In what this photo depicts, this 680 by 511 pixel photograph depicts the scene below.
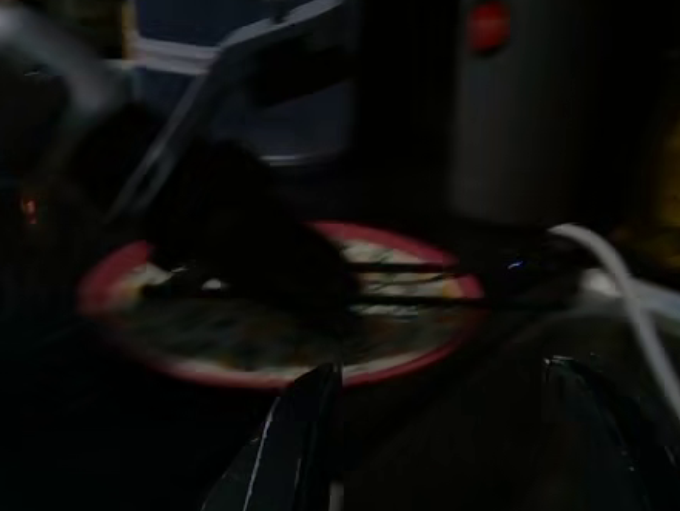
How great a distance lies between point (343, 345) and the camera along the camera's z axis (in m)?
0.31

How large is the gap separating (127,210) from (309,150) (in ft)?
1.23

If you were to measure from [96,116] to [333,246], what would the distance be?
12.6cm

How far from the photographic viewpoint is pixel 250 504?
2.93 inches

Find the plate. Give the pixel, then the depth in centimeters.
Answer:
(286, 332), 31.9 centimeters

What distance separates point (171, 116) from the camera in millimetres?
277

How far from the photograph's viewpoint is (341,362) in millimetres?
292

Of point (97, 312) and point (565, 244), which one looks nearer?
point (97, 312)

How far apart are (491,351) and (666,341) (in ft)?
0.51

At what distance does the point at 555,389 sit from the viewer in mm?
111

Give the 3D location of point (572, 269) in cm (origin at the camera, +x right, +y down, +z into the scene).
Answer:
(18.5, 1.1, 47.9)

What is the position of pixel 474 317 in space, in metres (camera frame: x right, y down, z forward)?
(0.072, 0.033, 0.326)

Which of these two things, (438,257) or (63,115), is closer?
(63,115)

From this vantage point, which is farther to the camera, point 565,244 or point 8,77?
point 565,244

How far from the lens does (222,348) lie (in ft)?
1.00

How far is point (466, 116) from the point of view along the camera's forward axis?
508mm

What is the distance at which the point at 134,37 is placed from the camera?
0.58 m
